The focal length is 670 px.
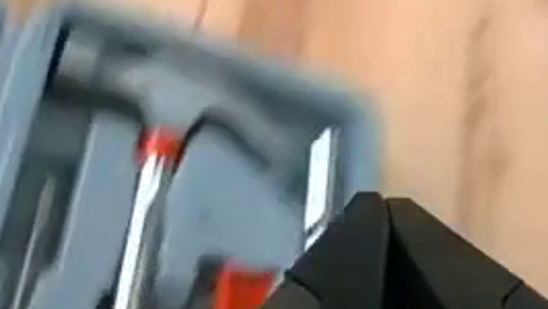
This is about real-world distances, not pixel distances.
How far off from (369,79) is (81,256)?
13.9 cm

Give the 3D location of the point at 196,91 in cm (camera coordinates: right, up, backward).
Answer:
(-2.5, 2.1, -21.7)

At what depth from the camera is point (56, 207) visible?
7.49 inches

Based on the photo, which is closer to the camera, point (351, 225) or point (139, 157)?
point (351, 225)

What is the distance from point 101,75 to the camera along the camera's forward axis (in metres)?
0.205

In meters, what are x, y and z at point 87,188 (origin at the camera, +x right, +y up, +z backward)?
(-0.052, -0.009, -0.193)

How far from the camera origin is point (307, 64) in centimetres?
26.1

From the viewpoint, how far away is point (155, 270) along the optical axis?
195 mm

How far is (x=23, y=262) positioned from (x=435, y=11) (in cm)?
20.9

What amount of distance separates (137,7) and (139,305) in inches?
4.11

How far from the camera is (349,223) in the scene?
9.2 cm

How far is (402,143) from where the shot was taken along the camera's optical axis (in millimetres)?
270

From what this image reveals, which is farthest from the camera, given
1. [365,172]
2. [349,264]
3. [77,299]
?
[365,172]

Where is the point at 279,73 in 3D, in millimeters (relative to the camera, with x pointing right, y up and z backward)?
(2, 29, -233)

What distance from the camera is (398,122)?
273mm

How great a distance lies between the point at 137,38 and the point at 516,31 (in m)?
0.202

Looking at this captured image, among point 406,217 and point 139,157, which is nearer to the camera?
point 406,217

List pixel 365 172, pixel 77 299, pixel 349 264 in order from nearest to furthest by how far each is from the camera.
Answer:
pixel 349 264 → pixel 77 299 → pixel 365 172

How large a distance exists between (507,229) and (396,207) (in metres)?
0.201

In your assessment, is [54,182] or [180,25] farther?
[180,25]

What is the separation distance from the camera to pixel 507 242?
0.916ft

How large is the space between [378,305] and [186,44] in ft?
0.536

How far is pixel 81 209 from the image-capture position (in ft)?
0.625
